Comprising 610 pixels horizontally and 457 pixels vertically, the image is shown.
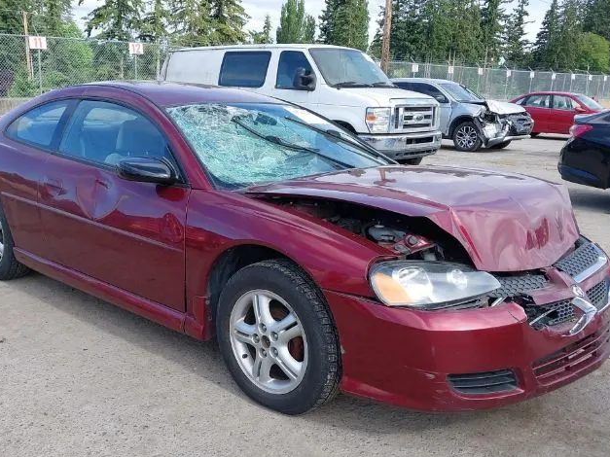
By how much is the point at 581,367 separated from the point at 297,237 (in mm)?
1400

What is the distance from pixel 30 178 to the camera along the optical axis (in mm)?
4444

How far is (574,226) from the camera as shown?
3560 mm

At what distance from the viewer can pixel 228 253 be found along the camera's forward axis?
3372 millimetres

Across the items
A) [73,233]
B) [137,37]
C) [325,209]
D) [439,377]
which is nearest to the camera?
[439,377]

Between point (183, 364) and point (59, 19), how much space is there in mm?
52403

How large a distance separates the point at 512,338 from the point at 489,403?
0.93ft

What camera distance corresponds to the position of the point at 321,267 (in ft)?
9.57

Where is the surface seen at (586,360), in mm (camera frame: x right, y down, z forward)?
(1270, 598, 3135)

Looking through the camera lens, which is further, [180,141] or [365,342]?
[180,141]

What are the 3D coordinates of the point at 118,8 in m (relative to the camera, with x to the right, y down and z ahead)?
(-10.49, -12.37, 37.80)

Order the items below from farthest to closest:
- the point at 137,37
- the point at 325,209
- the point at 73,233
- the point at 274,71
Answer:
the point at 137,37, the point at 274,71, the point at 73,233, the point at 325,209

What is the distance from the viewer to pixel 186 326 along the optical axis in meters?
3.55

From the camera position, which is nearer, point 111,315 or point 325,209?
point 325,209

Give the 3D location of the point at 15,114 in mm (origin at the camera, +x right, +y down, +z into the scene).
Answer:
(-2168, -856, 4974)

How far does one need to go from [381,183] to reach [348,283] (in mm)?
811

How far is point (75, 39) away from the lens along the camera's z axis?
19132mm

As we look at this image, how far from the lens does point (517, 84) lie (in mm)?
39947

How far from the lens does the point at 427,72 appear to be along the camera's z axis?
34.7 meters

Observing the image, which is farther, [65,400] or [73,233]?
[73,233]

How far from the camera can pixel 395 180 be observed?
3594 millimetres

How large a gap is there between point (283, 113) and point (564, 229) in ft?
6.41

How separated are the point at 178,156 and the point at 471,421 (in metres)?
2.02
